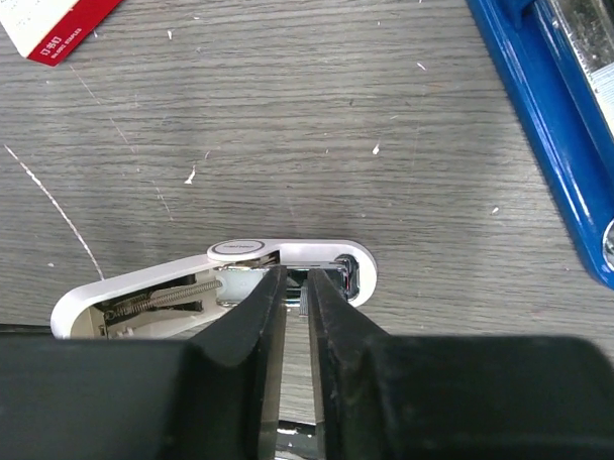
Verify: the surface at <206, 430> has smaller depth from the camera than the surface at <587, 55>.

Yes

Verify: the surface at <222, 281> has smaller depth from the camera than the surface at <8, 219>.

Yes

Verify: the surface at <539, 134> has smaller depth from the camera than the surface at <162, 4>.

Yes

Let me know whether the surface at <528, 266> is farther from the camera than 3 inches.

Yes

